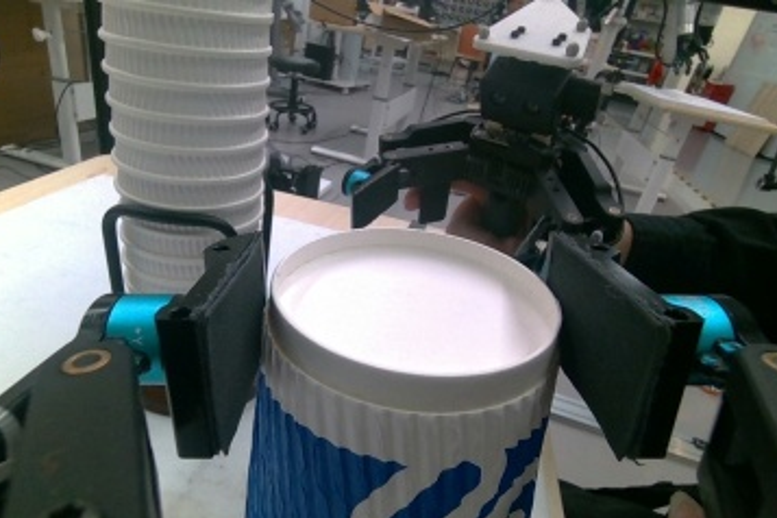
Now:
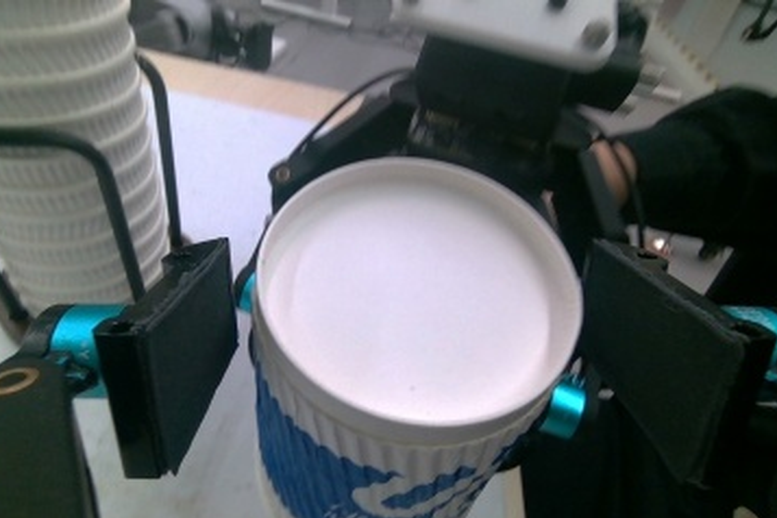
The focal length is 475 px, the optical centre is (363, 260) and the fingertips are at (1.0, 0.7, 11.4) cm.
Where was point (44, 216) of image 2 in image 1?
[181, 280]
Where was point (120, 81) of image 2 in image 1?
[254, 186]
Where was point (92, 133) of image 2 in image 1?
[229, 220]
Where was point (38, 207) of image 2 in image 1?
[179, 273]
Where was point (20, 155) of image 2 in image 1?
[180, 231]
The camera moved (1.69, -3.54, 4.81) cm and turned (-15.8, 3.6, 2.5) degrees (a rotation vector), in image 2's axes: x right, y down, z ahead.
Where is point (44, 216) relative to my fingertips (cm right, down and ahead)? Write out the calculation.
Match in image 1: (181, 280)
Lens distortion: small
Corrected for the turn = (181, 280) rotated by (15.8, -3.6, -2.5) degrees = (139, 155)
Parallax in x = 139 - 44 = 95 px
Pixels from centre = 139 - 363 = -224 px
Depth = (focal length × move right - pixels from centre × move ahead) / parallax = (475 × 1.69 - (-224) × 4.81) / 95 = (802.75 - (-1077.44)) / 95 = 1880.19 / 95 = 19.8 cm
Right of the camera ≈ -13.5 cm
Down from the camera ≈ -1.9 cm
Offset = (right, down, depth) - fingertips = (-13.5, -1.9, 19.8) - (1.0, 0.7, 11.4) = (-14.5, -2.6, 8.4) cm
Would the fingertips close on that exact spot? no
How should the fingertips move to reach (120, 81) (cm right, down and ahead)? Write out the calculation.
Match in image 1: (254, 186)
Lens distortion: small
Corrected for the turn = (254, 186) rotated by (15.8, -3.6, -2.5) degrees = (204, 46)
Parallax in x = 204 - 120 = 84 px
Pixels from centre = 204 - 363 = -159 px
Depth = (focal length × move right - pixels from centre × move ahead) / parallax = (475 × 1.69 - (-159) × 4.81) / 84 = (802.75 - (-764.79)) / 84 = 1567.54 / 84 = 18.7 cm
Right of the camera = (x - centre x) × depth / focal length = (120 - 363) × 18.7 / 475 = -9.6 cm
Down from the camera = (y - centre y) × depth / focal length = (81 - 260) × 18.7 / 475 = -7.0 cm
Offset = (right, down, depth) - fingertips = (-9.6, -7.0, 18.7) - (1.0, 0.7, 11.4) = (-10.6, -7.7, 7.3) cm
Would the fingertips close on that exact spot? no
